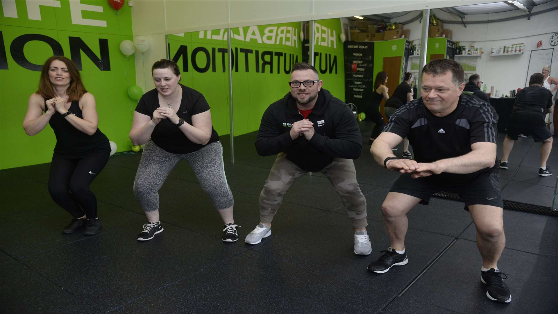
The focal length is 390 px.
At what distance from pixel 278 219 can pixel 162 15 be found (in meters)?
4.00

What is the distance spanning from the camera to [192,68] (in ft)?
20.0

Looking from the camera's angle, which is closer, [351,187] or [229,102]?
[351,187]

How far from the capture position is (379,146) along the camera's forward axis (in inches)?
86.9

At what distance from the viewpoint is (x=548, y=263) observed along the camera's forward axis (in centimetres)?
248

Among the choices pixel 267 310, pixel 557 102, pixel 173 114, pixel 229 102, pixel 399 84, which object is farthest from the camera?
pixel 229 102

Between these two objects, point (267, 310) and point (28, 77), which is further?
point (28, 77)

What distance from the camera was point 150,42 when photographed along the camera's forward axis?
6.05 meters

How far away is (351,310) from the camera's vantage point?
6.56 ft

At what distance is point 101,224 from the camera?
10.6 feet

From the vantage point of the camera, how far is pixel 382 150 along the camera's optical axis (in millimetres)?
2174

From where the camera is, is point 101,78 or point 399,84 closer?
point 399,84

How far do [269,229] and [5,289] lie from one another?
167cm

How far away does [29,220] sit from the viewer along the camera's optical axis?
3326mm

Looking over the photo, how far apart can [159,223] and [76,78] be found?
1258 mm

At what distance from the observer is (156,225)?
3.03 m

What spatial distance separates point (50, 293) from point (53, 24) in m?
4.38

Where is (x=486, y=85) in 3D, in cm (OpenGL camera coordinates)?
(211, 73, -396)

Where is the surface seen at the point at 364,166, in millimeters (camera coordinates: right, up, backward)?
(1136, -129, -5172)

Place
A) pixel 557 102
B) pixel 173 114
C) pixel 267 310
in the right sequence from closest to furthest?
pixel 267 310
pixel 173 114
pixel 557 102

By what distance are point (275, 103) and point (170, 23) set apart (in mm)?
3803

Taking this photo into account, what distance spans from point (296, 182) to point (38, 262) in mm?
2688

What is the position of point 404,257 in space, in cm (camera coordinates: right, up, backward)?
(79, -63, -247)
